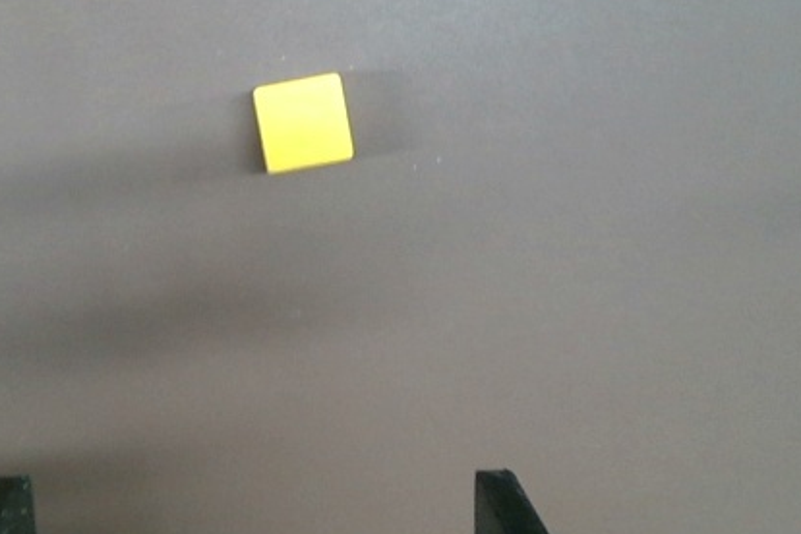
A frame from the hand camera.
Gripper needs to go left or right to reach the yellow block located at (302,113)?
Right for the yellow block located at (302,113).
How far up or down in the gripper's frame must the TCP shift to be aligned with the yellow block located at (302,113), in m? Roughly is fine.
The gripper should go 0.09 metres up.
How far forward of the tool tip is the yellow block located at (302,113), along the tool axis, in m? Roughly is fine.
Close to 0.28 metres.
